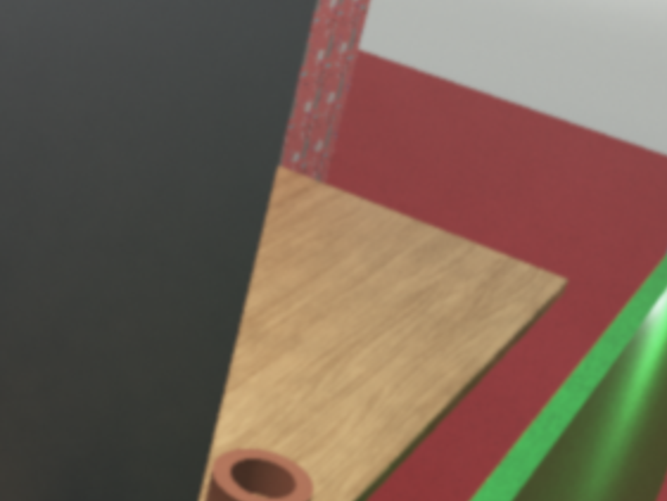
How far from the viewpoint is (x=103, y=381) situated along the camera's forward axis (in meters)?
1.238

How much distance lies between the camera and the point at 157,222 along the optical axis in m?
1.177

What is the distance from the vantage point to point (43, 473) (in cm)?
127.5

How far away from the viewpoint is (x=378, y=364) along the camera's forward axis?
6.419 ft

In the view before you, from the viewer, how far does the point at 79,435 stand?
1261 mm

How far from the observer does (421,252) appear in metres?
2.374
